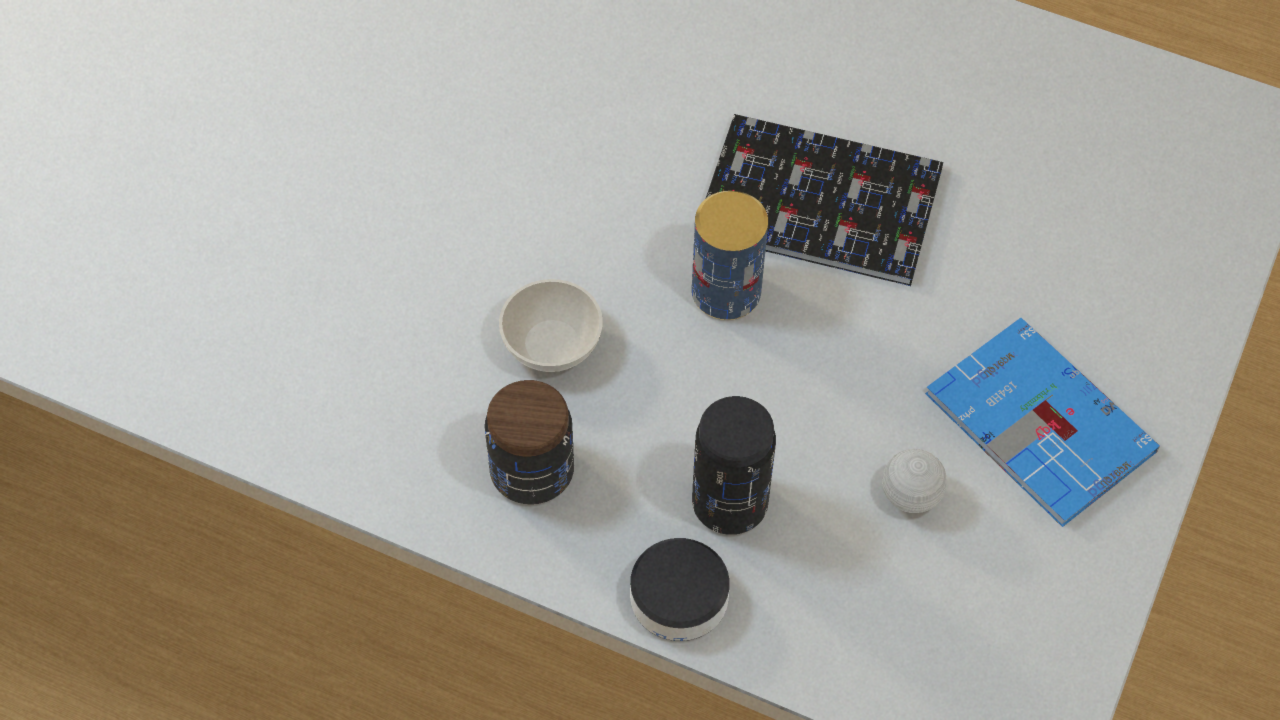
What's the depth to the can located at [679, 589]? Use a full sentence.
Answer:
From where the picture was taken, the can located at [679, 589] is about 1.76 m away.
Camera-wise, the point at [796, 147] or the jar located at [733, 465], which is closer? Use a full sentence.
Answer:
When the point at [796, 147] and the jar located at [733, 465] are compared by distance to the camera, the closer is the jar located at [733, 465].
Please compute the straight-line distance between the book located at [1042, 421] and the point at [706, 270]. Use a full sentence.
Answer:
The estimated distance from the point at [706, 270] to the book located at [1042, 421] is 0.33 m.
